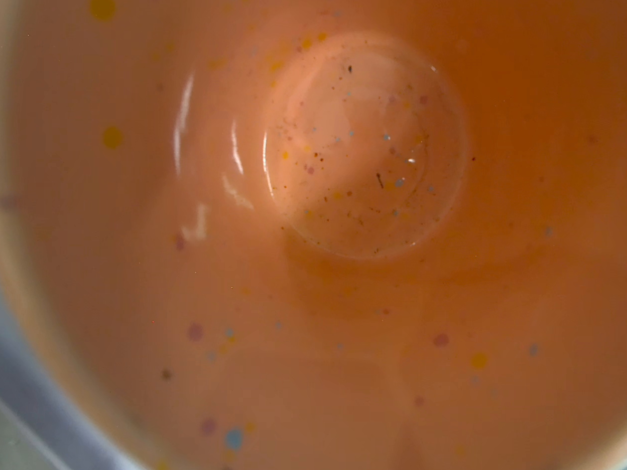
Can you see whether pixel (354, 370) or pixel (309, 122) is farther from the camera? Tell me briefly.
Pixel (309, 122).
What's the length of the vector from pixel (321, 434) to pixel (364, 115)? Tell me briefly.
approx 3.5 inches
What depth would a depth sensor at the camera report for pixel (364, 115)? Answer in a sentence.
It's 4.5 inches away.
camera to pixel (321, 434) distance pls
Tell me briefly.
About 2.7 inches from the camera.
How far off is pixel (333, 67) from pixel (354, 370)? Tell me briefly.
About 3.5 inches, straight-line.
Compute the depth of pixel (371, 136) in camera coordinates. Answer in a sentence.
The depth is 4.6 inches.
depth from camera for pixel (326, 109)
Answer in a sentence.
I'd say 4.5 inches.
